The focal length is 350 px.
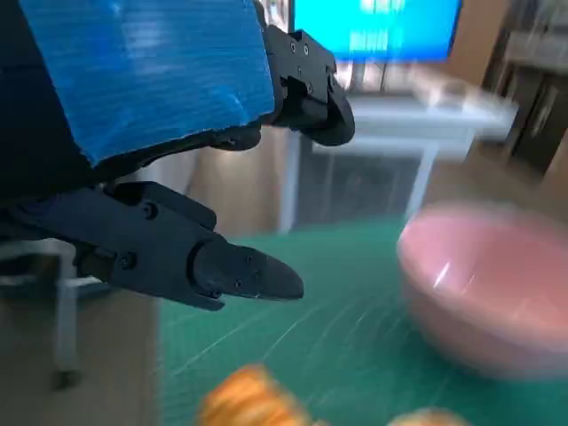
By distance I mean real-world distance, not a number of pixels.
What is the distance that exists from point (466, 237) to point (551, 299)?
0.093 metres

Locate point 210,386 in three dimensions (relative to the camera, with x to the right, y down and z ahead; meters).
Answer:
(-0.062, 0.146, 0.296)

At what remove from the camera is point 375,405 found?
0.944ft

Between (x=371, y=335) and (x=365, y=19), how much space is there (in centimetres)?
81.1

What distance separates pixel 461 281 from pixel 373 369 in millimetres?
139

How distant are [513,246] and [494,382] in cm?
14.2

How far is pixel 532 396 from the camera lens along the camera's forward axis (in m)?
0.300

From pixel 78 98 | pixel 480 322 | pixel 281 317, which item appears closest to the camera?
pixel 78 98

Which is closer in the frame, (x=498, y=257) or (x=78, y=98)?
(x=78, y=98)

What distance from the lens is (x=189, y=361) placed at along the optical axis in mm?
315

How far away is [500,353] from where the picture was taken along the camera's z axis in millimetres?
275

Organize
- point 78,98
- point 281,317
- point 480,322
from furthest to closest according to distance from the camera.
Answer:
point 281,317 > point 480,322 > point 78,98

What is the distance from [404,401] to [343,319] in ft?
0.319

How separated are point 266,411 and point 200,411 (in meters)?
0.077

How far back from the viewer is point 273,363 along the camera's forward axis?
318 mm

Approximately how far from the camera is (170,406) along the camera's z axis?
0.279 metres

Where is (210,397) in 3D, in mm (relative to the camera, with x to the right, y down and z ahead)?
(-52, 132, 251)

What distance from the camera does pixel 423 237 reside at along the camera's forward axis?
14.09 inches

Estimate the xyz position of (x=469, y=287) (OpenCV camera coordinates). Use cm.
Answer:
(19.8, 7.6, 36.7)

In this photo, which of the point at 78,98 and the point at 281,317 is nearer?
the point at 78,98

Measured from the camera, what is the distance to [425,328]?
0.331 metres

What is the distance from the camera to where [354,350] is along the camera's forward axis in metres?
0.335

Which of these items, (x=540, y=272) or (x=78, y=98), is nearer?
(x=78, y=98)
